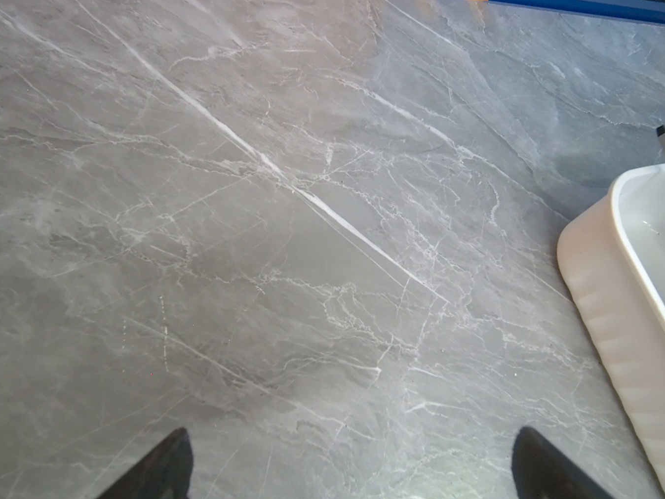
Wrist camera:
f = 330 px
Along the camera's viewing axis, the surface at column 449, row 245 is 249 millimeters out.
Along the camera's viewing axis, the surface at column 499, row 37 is 368 millimeters out.
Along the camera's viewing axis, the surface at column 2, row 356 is 179 millimeters out.
